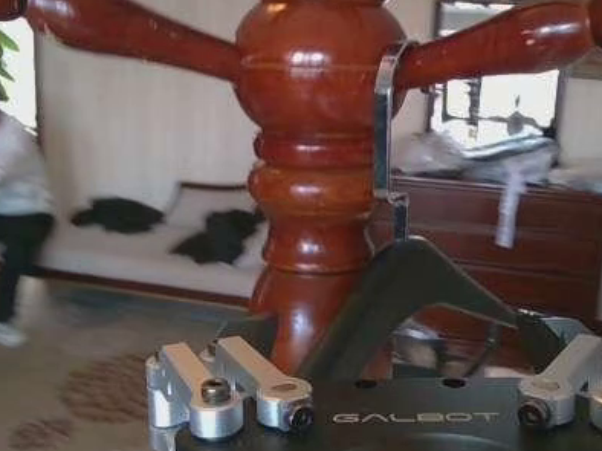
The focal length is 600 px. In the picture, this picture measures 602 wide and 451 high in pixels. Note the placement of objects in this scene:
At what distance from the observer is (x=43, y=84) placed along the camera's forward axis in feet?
12.70

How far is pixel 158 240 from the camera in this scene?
11.110 ft

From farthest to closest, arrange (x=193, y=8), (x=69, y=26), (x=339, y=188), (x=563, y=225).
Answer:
(x=193, y=8) > (x=563, y=225) > (x=339, y=188) > (x=69, y=26)

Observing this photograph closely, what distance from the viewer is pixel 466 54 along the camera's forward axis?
24.8 centimetres

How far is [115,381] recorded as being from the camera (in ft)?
8.86

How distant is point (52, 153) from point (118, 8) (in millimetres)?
4006

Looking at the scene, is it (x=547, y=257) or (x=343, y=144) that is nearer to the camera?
(x=343, y=144)

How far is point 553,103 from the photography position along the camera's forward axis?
3.01m

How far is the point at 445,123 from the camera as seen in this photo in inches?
125.33

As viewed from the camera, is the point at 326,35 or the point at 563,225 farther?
the point at 563,225

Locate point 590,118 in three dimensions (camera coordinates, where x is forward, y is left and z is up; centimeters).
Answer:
(301.3, -153.0, 56.4)

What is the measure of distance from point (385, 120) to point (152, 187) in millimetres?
3683

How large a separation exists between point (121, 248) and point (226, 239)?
559mm

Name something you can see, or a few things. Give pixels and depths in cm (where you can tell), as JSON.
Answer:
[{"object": "wooden coat stand", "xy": [317, 74], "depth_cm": 26.3}, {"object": "black clothes hanger", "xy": [362, 311]}]

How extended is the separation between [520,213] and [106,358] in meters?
2.03

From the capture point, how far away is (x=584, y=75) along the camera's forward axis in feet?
9.73

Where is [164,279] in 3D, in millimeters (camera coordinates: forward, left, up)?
(3054, 660, -257)

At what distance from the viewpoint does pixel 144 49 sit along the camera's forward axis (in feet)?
0.86
